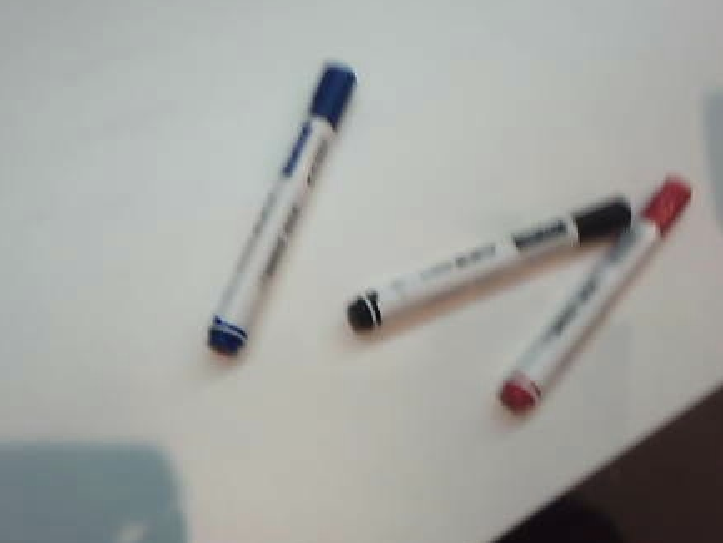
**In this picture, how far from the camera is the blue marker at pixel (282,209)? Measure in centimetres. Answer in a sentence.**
The camera is separated from the blue marker at pixel (282,209) by 32.1cm.

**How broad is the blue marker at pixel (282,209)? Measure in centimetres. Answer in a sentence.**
The real width of the blue marker at pixel (282,209) is roughly 1.7cm.

